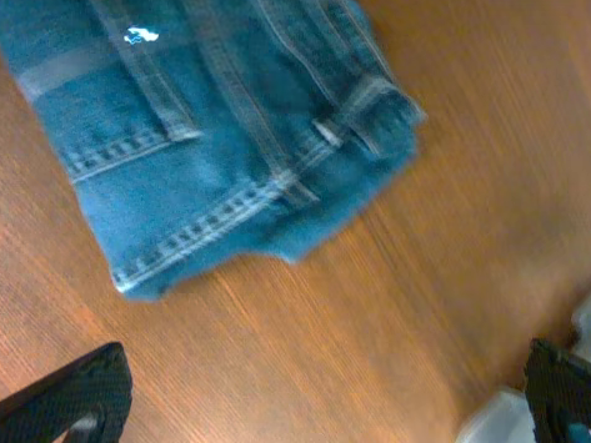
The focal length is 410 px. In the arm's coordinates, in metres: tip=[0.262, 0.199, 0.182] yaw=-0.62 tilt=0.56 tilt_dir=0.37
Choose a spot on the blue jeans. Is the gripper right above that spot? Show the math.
Blue jeans: pixel (216, 131)
Spot straight below the gripper: (236, 270)
Error right in the picture: about -0.018 m
Error up in the picture: about 0.080 m
Picture right, in the arm's axes = (cos(yaw), sin(yaw)) = (cos(-0.62), sin(-0.62)) = (0.814, -0.581)
Picture up, in the arm's axes = (-sin(yaw), cos(yaw)) = (0.581, 0.814)
Move = error right * picture right + error up * picture up = -0.018 * (0.814, -0.581) + 0.080 * (0.581, 0.814) = (0.032, 0.076) m
Target = tip + move = (0.262, 0.199) + (0.032, 0.076) = (0.294, 0.275) m
Length of the move = sqrt(0.032^2 + 0.076^2) = 0.082 m
Lined up (within 0.02 m)? 0.082 >= 0.02, so no
